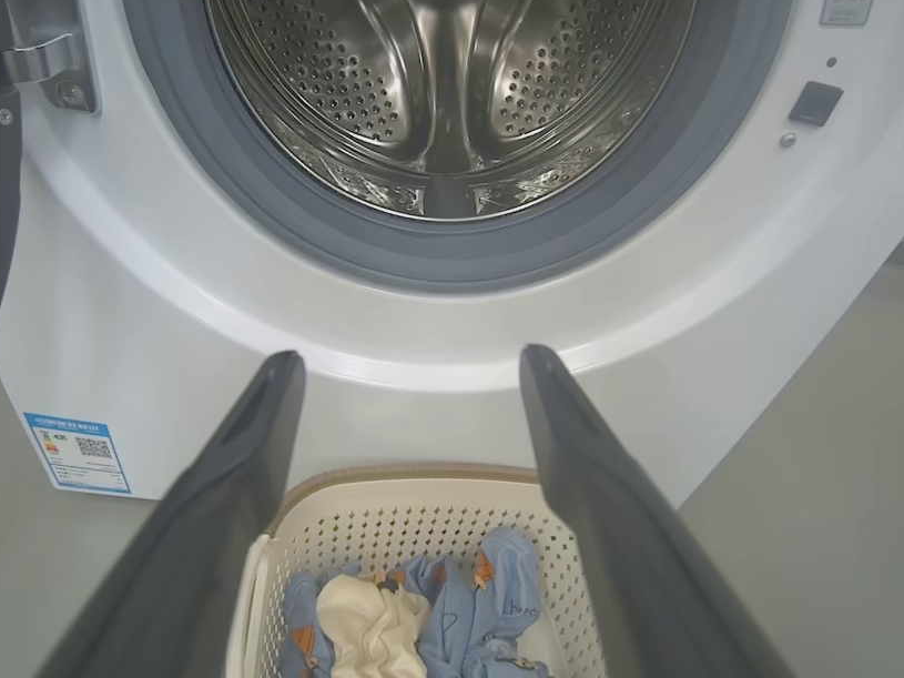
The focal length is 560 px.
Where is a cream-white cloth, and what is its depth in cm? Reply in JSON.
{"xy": [369, 618], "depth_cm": 39.9}
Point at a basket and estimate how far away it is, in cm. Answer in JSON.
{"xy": [369, 515], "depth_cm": 45.7}
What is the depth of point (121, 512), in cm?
49.8
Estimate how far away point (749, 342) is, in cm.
38.3
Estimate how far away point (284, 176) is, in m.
0.327
